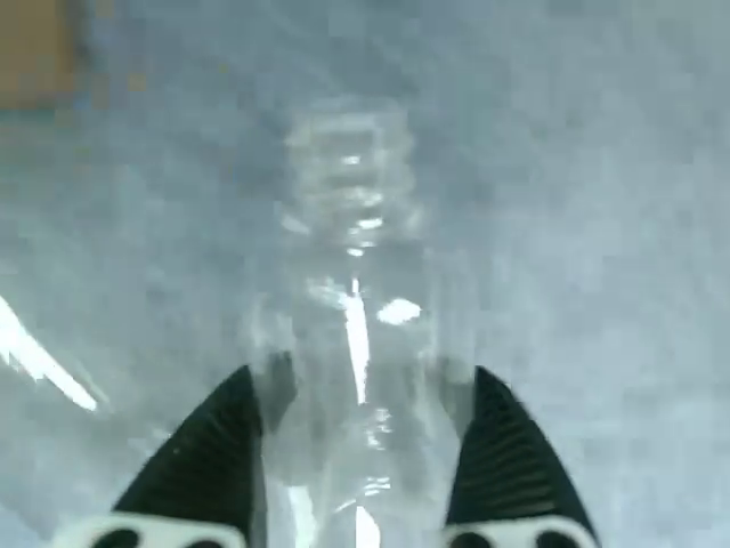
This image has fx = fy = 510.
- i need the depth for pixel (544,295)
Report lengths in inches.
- 4.4 inches
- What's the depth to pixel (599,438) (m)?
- 0.129 meters
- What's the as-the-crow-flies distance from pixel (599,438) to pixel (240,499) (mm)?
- 91 millimeters
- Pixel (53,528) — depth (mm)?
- 171 millimeters
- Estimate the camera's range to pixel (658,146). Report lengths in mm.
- 97 millimeters
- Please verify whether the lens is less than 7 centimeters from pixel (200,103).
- No
